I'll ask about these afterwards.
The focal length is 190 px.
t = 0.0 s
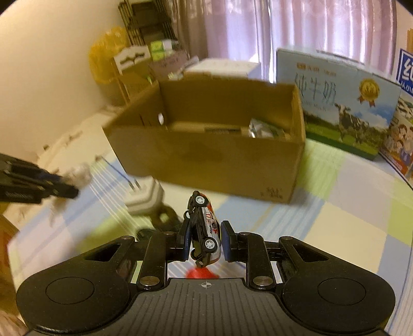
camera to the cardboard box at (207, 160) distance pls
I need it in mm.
282 mm
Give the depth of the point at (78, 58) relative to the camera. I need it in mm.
1070 mm
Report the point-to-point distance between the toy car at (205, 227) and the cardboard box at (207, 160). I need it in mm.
175 mm
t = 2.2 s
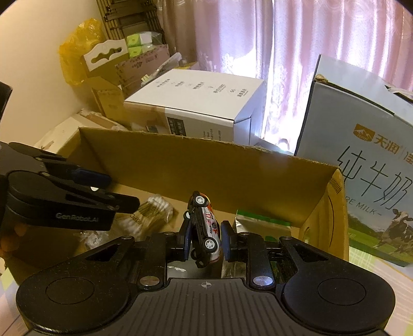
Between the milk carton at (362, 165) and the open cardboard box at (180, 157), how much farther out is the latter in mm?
80 mm
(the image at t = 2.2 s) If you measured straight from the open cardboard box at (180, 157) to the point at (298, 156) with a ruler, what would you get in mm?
124 mm
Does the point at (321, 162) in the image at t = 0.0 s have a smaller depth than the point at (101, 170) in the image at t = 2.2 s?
no
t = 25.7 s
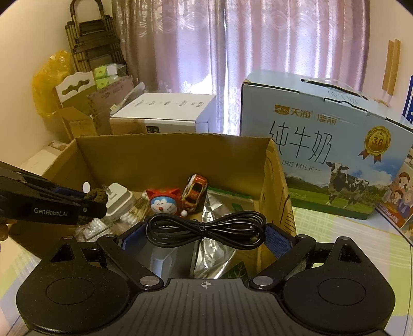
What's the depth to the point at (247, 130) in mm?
255 mm
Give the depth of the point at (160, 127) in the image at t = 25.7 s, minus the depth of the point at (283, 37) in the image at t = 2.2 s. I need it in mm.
-481 mm
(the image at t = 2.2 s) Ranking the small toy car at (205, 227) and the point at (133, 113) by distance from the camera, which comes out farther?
the point at (133, 113)
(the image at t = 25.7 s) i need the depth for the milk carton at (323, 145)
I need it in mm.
223 mm
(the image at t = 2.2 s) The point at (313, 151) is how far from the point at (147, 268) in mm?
163 mm
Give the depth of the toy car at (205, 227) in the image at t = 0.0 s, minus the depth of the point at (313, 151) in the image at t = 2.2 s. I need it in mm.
-40 mm
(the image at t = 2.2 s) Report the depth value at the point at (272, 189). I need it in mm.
199 mm
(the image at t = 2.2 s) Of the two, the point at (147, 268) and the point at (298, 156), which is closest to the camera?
the point at (147, 268)
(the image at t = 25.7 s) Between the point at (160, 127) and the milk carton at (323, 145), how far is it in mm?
249 mm
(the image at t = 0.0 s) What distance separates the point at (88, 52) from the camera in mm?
1097 mm
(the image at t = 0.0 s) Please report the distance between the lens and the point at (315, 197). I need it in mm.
298 mm
